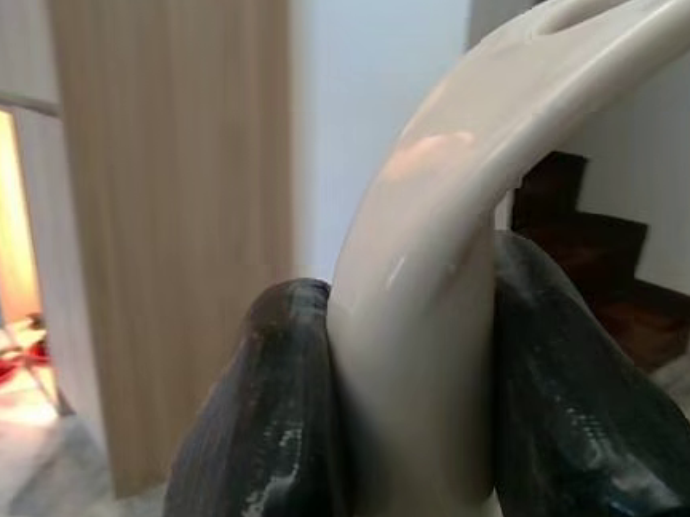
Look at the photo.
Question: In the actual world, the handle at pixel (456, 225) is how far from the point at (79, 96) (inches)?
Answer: 42.0 inches

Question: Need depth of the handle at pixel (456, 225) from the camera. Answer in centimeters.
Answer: 6.6 centimeters

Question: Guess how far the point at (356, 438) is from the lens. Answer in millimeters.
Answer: 75 millimeters

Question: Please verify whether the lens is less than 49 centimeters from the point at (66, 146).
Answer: no

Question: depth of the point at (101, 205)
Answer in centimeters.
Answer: 107.4 centimeters

